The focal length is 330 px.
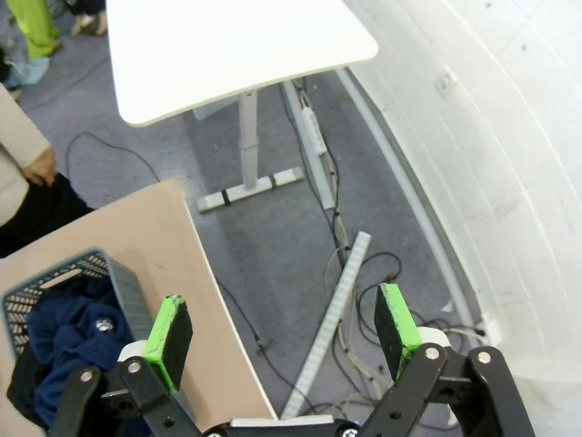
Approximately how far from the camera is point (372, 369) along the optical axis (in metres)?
1.37

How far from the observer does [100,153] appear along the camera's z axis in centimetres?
149.2

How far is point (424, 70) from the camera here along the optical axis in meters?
1.19

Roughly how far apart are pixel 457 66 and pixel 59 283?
131.5 centimetres

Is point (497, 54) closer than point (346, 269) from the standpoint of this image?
Yes

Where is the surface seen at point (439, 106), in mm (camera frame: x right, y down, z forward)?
(613, -502, 1205)

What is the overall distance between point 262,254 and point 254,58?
937 millimetres

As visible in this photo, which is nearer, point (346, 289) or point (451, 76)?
point (451, 76)

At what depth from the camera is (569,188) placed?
0.75m

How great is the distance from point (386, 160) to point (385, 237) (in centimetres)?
40.5

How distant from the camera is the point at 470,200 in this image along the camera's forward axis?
1255 millimetres

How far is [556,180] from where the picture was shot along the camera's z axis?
2.597ft

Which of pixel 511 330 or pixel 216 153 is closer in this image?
pixel 511 330

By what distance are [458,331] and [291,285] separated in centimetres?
85.2

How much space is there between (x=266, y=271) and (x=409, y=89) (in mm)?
1040

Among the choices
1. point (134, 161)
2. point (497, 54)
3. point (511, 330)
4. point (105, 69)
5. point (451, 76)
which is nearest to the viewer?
point (497, 54)

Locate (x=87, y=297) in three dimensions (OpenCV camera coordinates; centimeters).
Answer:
(-29.9, 10.1, 42.1)

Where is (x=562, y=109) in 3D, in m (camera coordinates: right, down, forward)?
(0.777, -0.339, 0.670)

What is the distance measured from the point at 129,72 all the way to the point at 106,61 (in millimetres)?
1467

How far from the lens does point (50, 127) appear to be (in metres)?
1.50

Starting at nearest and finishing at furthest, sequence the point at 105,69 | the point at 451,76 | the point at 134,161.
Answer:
the point at 451,76, the point at 134,161, the point at 105,69

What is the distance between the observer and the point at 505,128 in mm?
925

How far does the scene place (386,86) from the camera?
1505mm
